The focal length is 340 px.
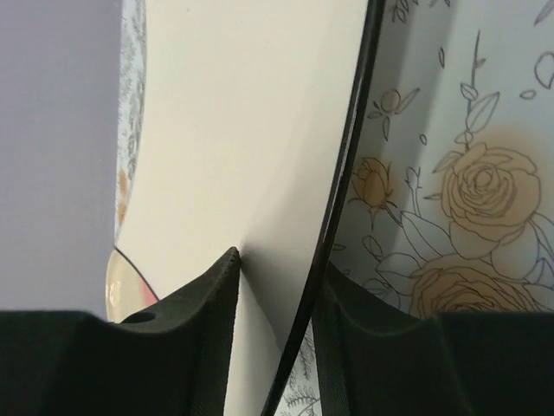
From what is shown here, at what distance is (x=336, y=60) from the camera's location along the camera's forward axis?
12.9 centimetres

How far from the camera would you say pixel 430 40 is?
0.107 meters

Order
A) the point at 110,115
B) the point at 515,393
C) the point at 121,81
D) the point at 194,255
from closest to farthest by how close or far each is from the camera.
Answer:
the point at 515,393 < the point at 194,255 < the point at 121,81 < the point at 110,115

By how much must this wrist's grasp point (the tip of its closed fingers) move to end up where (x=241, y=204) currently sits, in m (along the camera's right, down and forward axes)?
(-0.018, -0.023, 0.030)

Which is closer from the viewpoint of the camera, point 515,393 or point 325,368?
point 515,393

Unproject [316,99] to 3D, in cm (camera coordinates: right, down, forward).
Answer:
(1.6, -4.6, 13.8)

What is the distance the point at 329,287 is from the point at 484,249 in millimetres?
48

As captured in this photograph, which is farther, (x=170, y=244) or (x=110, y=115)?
(x=110, y=115)

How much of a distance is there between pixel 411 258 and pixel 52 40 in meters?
0.360

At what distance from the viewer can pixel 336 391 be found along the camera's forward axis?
0.249ft

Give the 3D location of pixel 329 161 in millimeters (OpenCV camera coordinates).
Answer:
(21, -20, 136)

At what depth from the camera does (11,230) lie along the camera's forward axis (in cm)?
35.9

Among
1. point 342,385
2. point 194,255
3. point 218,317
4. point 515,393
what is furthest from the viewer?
point 194,255

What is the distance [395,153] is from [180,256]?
0.552 ft

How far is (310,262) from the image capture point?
0.146 m

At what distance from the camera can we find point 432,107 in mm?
108

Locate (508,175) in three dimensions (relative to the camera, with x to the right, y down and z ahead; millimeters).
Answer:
(65, -10, 94)

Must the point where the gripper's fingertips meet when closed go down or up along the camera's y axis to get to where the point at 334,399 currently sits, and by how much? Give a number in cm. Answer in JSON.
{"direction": "down", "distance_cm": 2.5}

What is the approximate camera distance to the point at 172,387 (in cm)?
6.0

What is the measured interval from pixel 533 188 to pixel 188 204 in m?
0.183

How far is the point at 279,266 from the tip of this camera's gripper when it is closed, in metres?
0.015

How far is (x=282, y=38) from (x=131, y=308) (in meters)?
0.314

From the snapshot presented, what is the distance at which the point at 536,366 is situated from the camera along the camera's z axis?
0.102 ft

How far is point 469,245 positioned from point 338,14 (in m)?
0.094

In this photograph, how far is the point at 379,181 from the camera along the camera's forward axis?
12.5 centimetres

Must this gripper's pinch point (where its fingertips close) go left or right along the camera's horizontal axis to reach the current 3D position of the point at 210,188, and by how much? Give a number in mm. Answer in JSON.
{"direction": "left", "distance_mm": 38}

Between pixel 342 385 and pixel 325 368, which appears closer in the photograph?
pixel 342 385
